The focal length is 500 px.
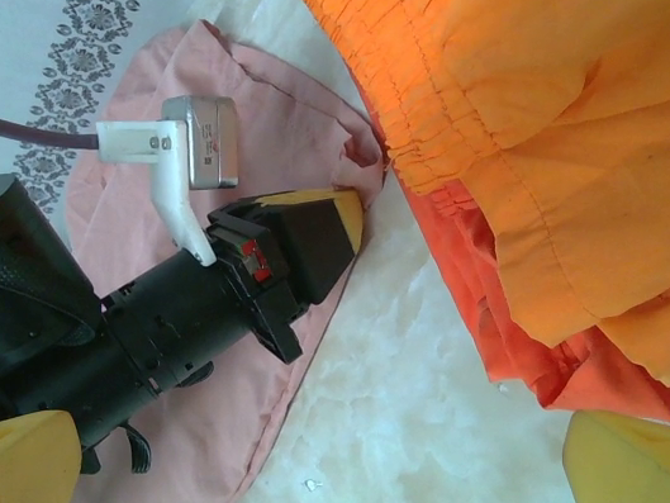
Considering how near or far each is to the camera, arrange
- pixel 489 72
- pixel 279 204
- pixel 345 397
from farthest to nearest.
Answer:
pixel 345 397, pixel 279 204, pixel 489 72

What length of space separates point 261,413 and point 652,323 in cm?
27.8

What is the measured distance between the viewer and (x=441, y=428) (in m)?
0.253

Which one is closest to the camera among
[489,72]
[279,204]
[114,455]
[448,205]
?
[489,72]

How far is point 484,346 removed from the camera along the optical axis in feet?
0.743

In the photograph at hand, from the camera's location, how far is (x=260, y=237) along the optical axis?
22.4 cm

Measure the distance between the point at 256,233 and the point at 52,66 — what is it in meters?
0.499

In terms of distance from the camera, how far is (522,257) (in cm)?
17.1

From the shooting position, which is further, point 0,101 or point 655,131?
point 0,101

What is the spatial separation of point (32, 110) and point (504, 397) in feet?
2.085

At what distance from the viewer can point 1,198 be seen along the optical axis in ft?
0.566

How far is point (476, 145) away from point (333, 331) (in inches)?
6.54

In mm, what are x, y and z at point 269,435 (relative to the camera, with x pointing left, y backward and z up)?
(47, -354, -131)

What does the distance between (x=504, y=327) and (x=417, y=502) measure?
0.113 metres

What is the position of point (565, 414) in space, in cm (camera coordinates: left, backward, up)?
(-9.6, -21.0, -6.8)

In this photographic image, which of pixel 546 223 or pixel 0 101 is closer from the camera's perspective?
pixel 546 223

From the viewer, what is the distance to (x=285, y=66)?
1.262 ft

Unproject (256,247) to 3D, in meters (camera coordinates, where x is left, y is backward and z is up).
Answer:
(0.036, -0.224, 0.002)

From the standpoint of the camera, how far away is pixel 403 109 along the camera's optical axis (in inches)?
8.05

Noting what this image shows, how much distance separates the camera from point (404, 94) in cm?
20.3

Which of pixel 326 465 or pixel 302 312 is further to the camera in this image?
pixel 326 465

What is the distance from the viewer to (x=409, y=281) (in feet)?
0.908

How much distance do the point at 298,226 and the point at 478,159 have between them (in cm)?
9.6
